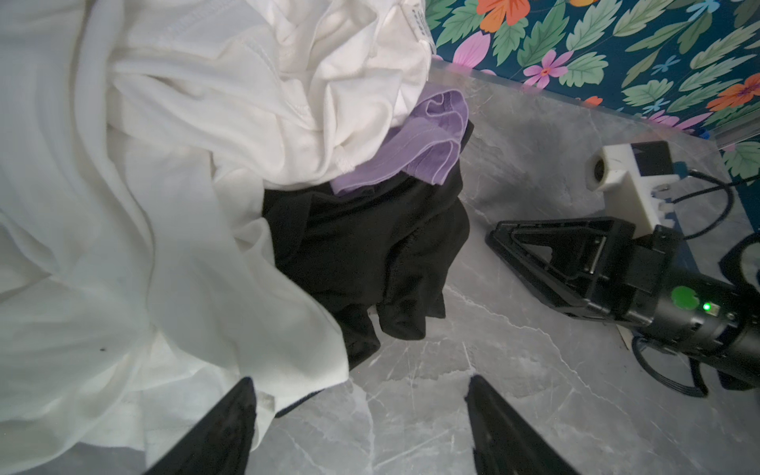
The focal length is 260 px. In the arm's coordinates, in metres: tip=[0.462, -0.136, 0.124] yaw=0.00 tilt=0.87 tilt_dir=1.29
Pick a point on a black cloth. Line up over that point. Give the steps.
Black cloth: pixel (368, 246)
Spot straight below the gripper: (333, 378)
Offset right in the image ≈ 0.016 m
Offset up in the image ≈ 0.066 m
Image right, in the arm's axes = (cos(yaw), sin(yaw)) = (cos(0.00), sin(0.00)) = (1.000, 0.000)
Image up, in the arm's axes = (-sin(yaw), cos(yaw)) = (0.000, 1.000)
Move = offset right * image right + offset up * image up = 0.016 * (1.000, 0.000) + 0.066 * (0.000, 1.000) = (0.016, 0.066) m
Goal = tip + move = (0.462, -0.136) + (0.016, 0.066) = (0.478, -0.070) m
Distance to move = sqrt(0.016^2 + 0.066^2) = 0.068 m
Lined up before the move (within 0.02 m)? 0.068 >= 0.02, so no
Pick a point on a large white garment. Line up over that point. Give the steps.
Large white garment: pixel (149, 302)
Spot straight below the gripper: (333, 378)
Offset right in the image ≈ -0.090 m
Offset up in the image ≈ 0.033 m
Image right, in the arm's axes = (cos(yaw), sin(yaw)) = (cos(0.00), sin(0.00)) = (1.000, 0.000)
Image up, in the arm's axes = (-sin(yaw), cos(yaw)) = (0.000, 1.000)
Move = offset right * image right + offset up * image up = -0.090 * (1.000, 0.000) + 0.033 * (0.000, 1.000) = (-0.090, 0.033) m
Goal = tip + move = (0.462, -0.136) + (-0.090, 0.033) = (0.372, -0.103) m
Distance to move = sqrt((-0.090)^2 + 0.033^2) = 0.096 m
Lined up before the move (within 0.02 m)? 0.096 >= 0.02, so no
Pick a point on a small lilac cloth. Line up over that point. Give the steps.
Small lilac cloth: pixel (418, 151)
Spot straight below the gripper: (333, 378)
Offset right in the image ≈ 0.037 m
Offset up in the image ≈ 0.113 m
Image right, in the arm's axes = (cos(yaw), sin(yaw)) = (cos(0.00), sin(0.00)) = (1.000, 0.000)
Image up, in the arm's axes = (-sin(yaw), cos(yaw)) = (0.000, 1.000)
Move = offset right * image right + offset up * image up = 0.037 * (1.000, 0.000) + 0.113 * (0.000, 1.000) = (0.037, 0.113) m
Goal = tip + move = (0.462, -0.136) + (0.037, 0.113) = (0.499, -0.023) m
Distance to move = sqrt(0.037^2 + 0.113^2) = 0.119 m
Lined up before the move (within 0.02 m)? 0.119 >= 0.02, so no
